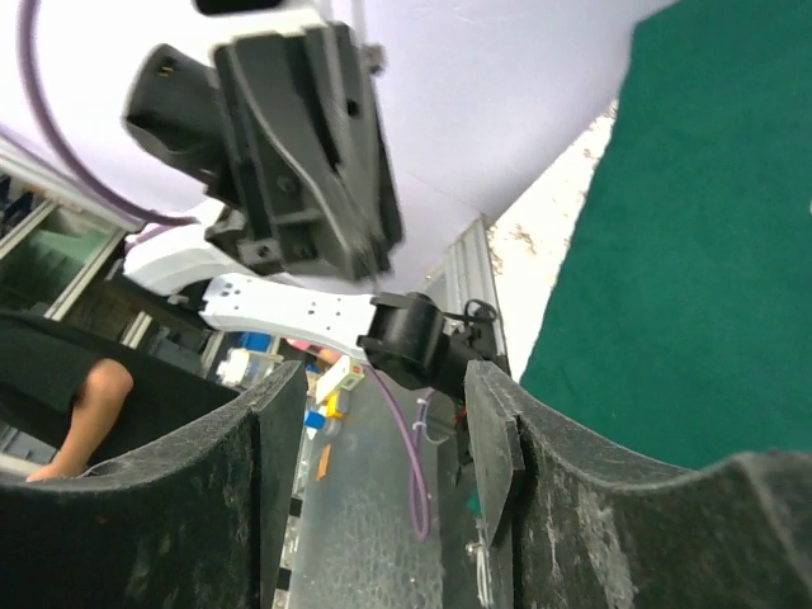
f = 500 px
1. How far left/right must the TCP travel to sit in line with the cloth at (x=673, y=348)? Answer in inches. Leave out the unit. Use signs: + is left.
-8.2
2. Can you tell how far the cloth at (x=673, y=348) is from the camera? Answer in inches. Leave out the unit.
14.7
